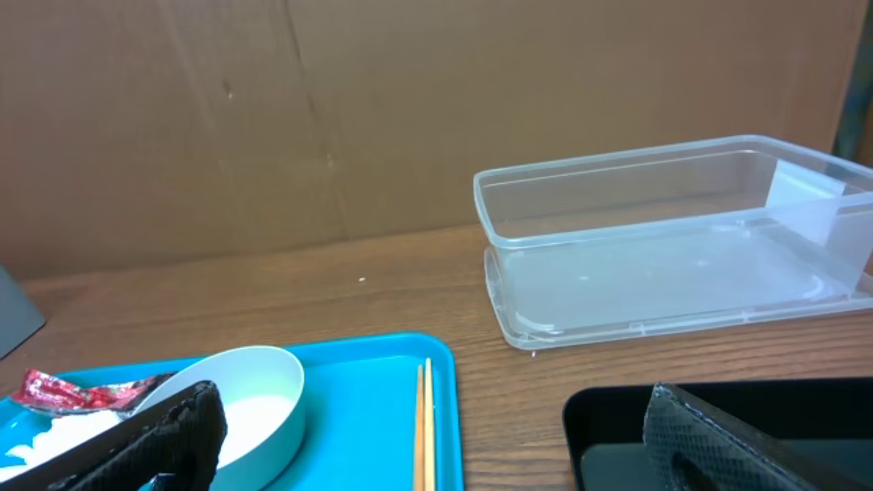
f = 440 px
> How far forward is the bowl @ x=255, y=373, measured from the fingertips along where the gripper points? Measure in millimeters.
~208 mm.
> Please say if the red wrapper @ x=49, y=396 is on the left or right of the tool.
Left.
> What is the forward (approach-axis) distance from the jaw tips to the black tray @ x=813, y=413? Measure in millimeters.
~121 mm.
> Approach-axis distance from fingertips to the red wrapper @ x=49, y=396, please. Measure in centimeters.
~20.7 cm.
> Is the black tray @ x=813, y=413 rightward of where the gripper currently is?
Yes.
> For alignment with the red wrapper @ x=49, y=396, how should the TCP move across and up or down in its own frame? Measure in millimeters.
322 mm to the left and 198 mm down.
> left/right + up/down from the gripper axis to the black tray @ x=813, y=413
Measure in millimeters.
221 mm to the right and 125 mm down.
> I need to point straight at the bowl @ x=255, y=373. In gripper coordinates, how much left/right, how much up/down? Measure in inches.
5.7 in to the left and 6.8 in down.
